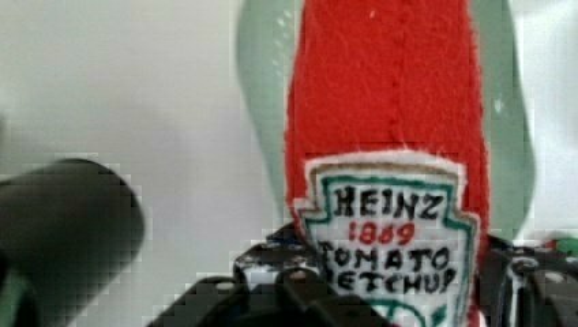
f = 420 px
how far away is the spot at pixel (143,270) from the camera in this shot
I need it in cm. Digits only.
32.4

Say whether the spot at pixel (492,266) is located less than 30cm from the camera that shot this.
Yep

How far into the scene is the spot at pixel (213,250), counting from the camera, in cm? Digits only.
32.7

